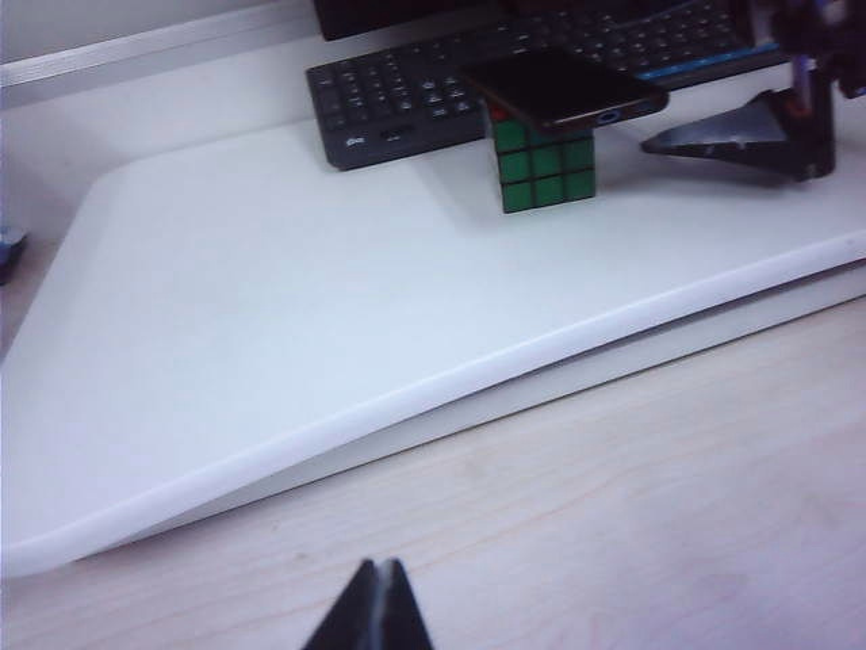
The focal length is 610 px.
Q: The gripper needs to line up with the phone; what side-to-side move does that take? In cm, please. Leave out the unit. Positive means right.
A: 6.9
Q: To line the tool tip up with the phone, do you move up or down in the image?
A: up
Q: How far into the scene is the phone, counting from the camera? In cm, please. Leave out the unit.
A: 34.9
